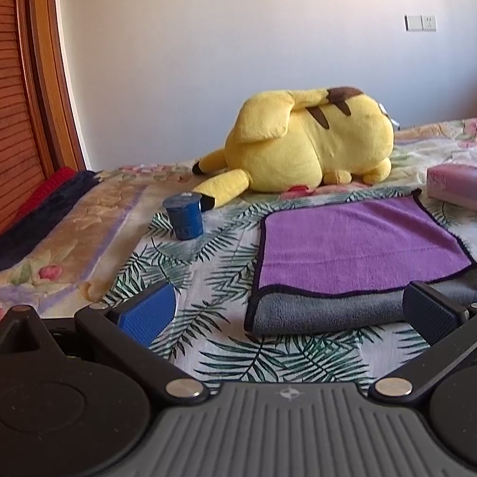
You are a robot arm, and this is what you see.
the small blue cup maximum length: 8 centimeters
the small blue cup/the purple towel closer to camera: the purple towel
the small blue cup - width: 5 centimeters
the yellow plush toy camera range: 73 centimeters
